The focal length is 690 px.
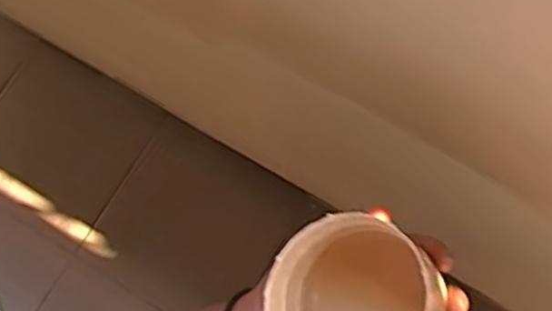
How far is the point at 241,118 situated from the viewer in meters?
2.188

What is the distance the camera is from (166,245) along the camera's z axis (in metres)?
1.551

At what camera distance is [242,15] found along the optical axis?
2.119 m

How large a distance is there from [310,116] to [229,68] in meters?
0.299

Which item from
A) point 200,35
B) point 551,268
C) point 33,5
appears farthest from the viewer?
point 200,35

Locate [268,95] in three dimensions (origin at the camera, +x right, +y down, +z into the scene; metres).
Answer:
(-0.023, -0.194, 2.212)

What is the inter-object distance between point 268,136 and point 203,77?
28.0cm

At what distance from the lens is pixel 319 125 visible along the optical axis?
222.4cm

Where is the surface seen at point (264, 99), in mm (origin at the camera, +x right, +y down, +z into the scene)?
(-35, -179, 2213)

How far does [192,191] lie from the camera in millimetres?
1563

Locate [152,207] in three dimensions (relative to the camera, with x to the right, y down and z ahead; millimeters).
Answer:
(-268, 112, 1545)

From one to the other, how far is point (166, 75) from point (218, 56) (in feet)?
0.560

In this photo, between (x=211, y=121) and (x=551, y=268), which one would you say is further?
(x=211, y=121)

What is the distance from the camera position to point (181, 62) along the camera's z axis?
2136mm

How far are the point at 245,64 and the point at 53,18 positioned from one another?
58.8cm

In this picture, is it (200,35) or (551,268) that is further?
(200,35)

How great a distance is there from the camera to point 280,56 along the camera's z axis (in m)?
2.215

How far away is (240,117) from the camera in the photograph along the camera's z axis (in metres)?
2.187

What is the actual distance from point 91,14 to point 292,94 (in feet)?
2.143

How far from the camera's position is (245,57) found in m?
2.194

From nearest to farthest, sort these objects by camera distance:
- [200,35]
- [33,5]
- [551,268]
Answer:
[551,268], [33,5], [200,35]

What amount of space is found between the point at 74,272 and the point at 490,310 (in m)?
0.862
